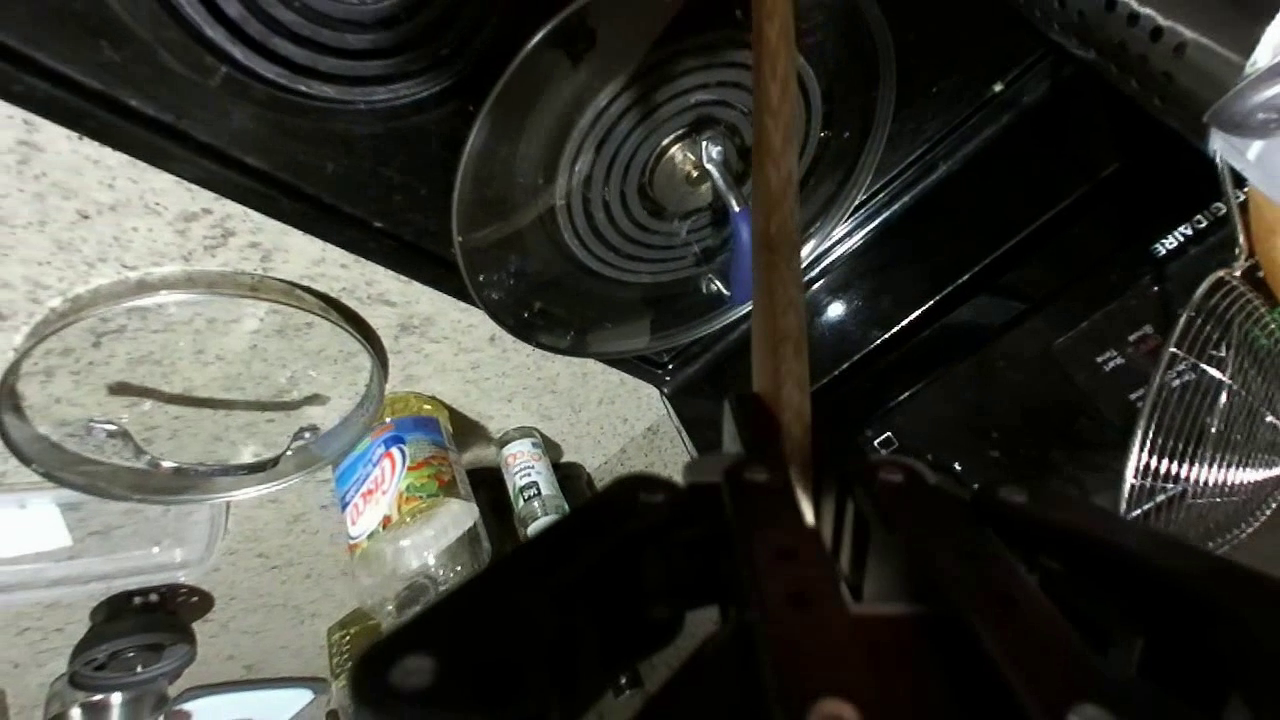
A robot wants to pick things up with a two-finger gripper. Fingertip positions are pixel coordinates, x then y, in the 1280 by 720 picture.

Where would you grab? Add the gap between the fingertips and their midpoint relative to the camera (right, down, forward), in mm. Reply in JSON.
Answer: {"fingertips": [[177, 252], [209, 305]], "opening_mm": 46, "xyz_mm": [-274, -49, 445]}

